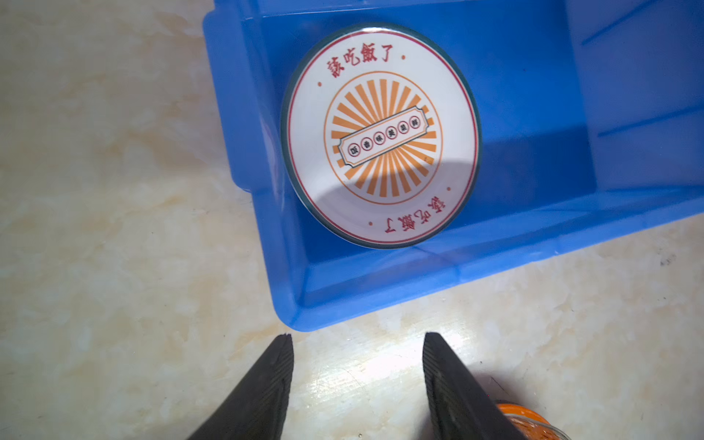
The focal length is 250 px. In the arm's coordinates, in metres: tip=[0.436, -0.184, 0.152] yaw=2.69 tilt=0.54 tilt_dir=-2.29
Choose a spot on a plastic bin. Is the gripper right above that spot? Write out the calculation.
Plastic bin: at (585, 74)
Spot straight below the gripper: (339, 313)
Gap right in the picture ~ 0.290 m
Gap up in the picture ~ 0.206 m
Picture right, in the arm's axes = (cos(yaw), sin(yaw)) = (cos(2.69), sin(2.69)) = (-0.900, 0.436)
Picture up, in the arm's axes = (-sin(yaw), cos(yaw)) = (-0.436, -0.900)
Move = gap right * picture right + gap up * picture up = 0.290 * (-0.900, 0.436) + 0.206 * (-0.436, -0.900) = (-0.351, -0.059) m
Goal = tip + move = (0.436, -0.184) + (-0.351, -0.059) = (0.085, -0.243) m
Distance to move = sqrt((-0.351)**2 + (-0.059)**2) = 0.356 m
Lined up (within 0.02 m)? 0.356 >= 0.02, so no
